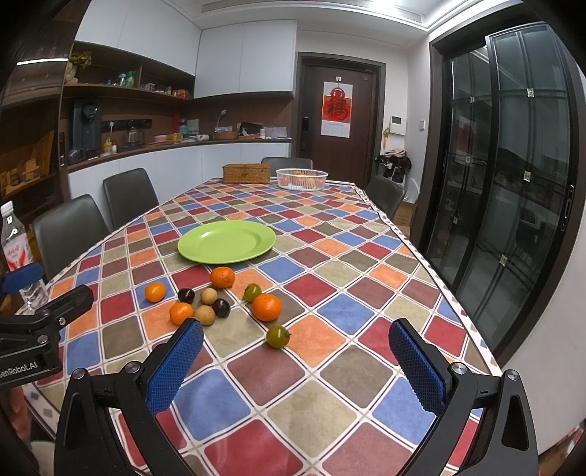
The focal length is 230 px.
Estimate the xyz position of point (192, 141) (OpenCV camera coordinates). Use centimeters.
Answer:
(-105.8, -112.3, 191.8)

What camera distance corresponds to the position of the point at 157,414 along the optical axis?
15.3cm

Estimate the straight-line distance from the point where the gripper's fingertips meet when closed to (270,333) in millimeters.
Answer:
141

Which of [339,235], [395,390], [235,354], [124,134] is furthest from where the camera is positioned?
[124,134]

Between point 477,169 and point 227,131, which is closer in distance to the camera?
point 477,169

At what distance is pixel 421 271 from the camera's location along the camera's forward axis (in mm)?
430

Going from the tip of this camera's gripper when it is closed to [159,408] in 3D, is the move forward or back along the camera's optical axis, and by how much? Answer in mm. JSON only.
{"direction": "back", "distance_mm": 73}

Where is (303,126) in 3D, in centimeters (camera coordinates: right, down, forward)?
(7.9, -142.9, 227.0)

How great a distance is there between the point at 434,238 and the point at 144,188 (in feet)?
7.549

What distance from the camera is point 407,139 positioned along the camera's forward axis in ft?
6.563

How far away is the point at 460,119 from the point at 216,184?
189.4cm

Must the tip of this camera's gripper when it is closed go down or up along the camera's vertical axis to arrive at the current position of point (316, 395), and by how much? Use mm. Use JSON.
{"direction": "down", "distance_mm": 113}

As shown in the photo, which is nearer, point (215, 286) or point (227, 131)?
point (215, 286)

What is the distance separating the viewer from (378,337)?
0.910 feet

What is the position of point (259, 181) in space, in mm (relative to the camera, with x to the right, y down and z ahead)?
(-195, -373, 1132)

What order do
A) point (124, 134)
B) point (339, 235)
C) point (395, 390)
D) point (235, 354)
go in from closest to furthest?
point (395, 390), point (235, 354), point (339, 235), point (124, 134)

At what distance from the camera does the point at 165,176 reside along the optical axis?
1.433 metres

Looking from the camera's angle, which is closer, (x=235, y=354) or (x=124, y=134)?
(x=235, y=354)

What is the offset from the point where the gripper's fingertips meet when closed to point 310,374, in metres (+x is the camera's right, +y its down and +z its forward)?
(0.015, 0.099, 0.097)

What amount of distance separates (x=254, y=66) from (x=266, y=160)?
1.157 metres

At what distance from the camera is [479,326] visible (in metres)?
1.017

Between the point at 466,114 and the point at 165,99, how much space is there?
8.672 feet

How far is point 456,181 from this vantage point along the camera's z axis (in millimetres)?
1423

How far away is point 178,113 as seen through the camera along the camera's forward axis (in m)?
1.922

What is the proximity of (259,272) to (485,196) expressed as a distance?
1444 mm

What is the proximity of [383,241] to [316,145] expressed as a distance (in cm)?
216.7

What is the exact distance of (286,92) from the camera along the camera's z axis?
68.74 inches
